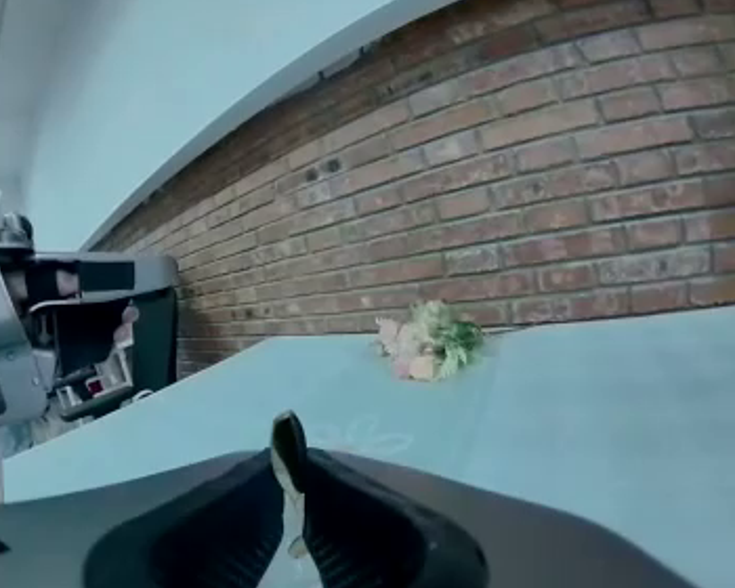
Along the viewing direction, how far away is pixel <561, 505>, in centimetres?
Estimated at 22.4 cm.
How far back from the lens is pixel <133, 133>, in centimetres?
Roughly 93.6 cm from the viewpoint.
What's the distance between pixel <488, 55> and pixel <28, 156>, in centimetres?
They're about 413.0 cm apart.
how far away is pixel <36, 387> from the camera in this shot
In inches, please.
4.7 in or so.
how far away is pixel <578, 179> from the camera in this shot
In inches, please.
Around 21.4 in.
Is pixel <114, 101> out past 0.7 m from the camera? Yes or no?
yes
